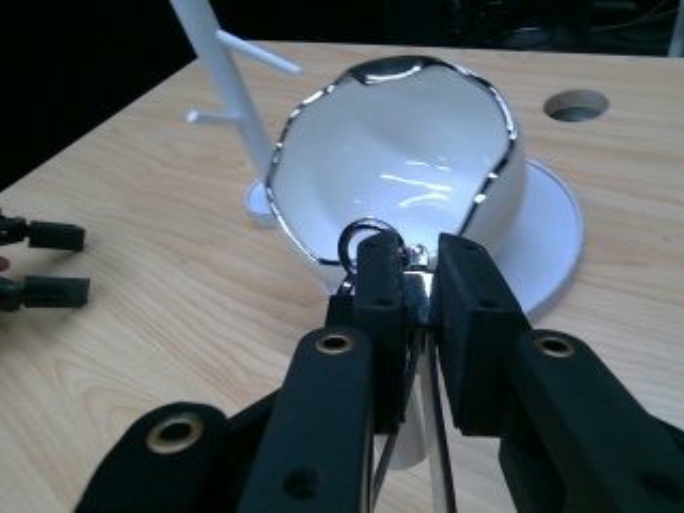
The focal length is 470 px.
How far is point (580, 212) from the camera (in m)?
0.279
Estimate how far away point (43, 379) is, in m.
0.314
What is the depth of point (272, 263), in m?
0.336
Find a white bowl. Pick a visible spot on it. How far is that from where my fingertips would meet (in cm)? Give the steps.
Where the fingertips would meet: pixel (416, 292), depth ≈ 11.2 cm
White bowl: pixel (400, 152), depth ≈ 30.4 cm
Ahead = object depth − fingertip depth = 30.4 − 11.2 = 19.2 cm
Right of the fingertips ≈ 0.6 cm
Down from the fingertips ≈ -7.7 cm
Distance = √(ahead² + right² + down²) = √(19.2² + 0.6² + (-7.7)²) = 20.7 cm
